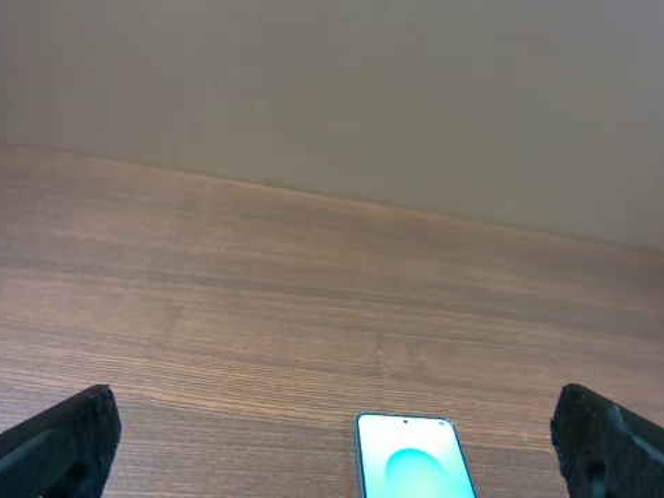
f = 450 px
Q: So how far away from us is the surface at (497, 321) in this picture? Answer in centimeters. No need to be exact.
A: Approximately 44 centimeters.
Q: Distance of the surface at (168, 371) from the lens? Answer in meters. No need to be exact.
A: About 0.31 meters.
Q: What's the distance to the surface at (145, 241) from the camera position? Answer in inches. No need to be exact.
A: Close to 17 inches.
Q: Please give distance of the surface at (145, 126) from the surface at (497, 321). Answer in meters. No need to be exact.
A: Estimated: 0.48 meters.
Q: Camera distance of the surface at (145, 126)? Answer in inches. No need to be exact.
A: It's 22 inches away.
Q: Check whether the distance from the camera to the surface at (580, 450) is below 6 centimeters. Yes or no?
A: no
